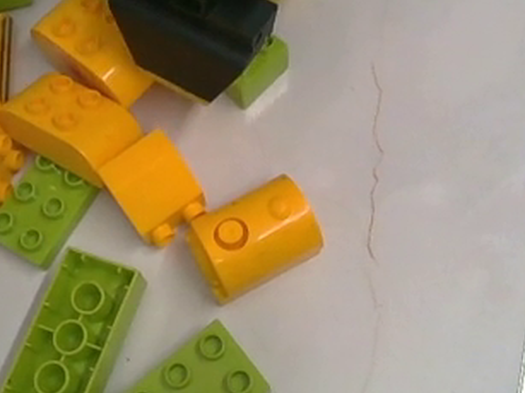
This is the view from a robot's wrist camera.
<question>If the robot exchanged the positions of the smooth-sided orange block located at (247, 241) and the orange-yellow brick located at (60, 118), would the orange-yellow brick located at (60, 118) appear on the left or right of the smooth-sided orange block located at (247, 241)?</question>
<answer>right</answer>
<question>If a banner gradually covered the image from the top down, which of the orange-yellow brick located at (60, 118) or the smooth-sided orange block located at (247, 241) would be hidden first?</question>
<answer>the orange-yellow brick</answer>
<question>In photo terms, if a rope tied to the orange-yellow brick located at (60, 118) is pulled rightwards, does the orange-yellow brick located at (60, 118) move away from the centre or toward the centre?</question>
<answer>toward the centre</answer>
